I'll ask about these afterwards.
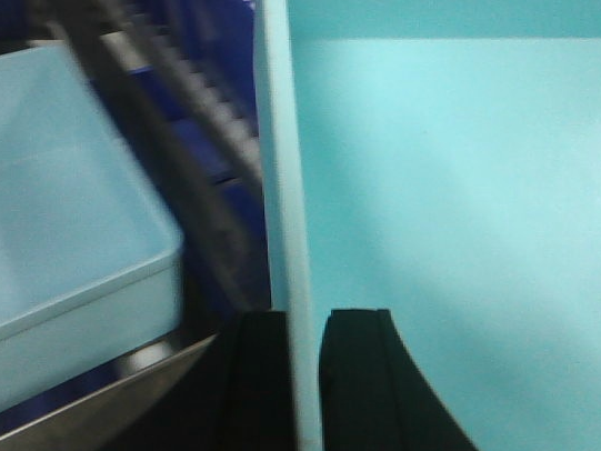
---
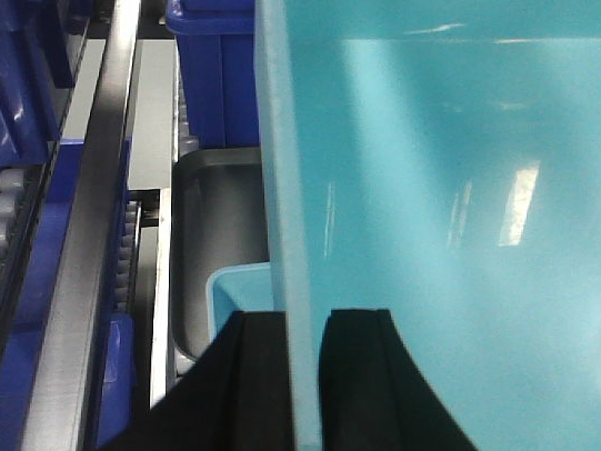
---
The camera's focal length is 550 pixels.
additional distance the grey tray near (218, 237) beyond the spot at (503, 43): 30.4 cm
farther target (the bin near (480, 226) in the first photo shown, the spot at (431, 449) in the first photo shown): the bin near (480, 226) in the first photo shown
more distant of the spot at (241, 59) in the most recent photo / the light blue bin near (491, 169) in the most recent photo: the spot at (241, 59) in the most recent photo
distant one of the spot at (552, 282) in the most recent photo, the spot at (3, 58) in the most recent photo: the spot at (3, 58) in the most recent photo
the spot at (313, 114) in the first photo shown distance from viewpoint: 20.2 cm
